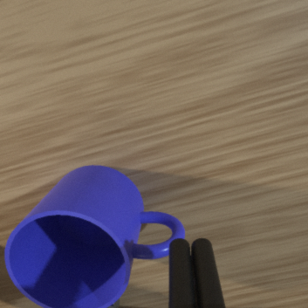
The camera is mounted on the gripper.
[request] Tell me: the spot at (305, 111) or the mug at pixel (79, 249), which is nearer the camera?
[reply] The nearer one is the spot at (305, 111).
[request] Need to know the nearer one: the spot at (87, 257) or the spot at (32, 20).
[reply] Should be the spot at (32, 20).
[request] I need to know: is the spot at (294, 139) over 5 in from the camera?
[reply] yes
[request] I want to know how far the spot at (158, 141) is from the camera.
[reply] Somewhere near 9.9 in.
[request] How far into the scene is the spot at (241, 274), counting from the camera?
[reply] Around 11.3 in.
[request] What's the camera depth reading for the spot at (261, 154)?
[reply] 9.8 in from the camera.
[request] how far apart the spot at (261, 154) and the mug at pixel (79, 249)
[reply] My estimate is 7.2 in.
[request] Distance from the spot at (87, 257) to the spot at (158, 141)?
[reply] roughly 4.8 in
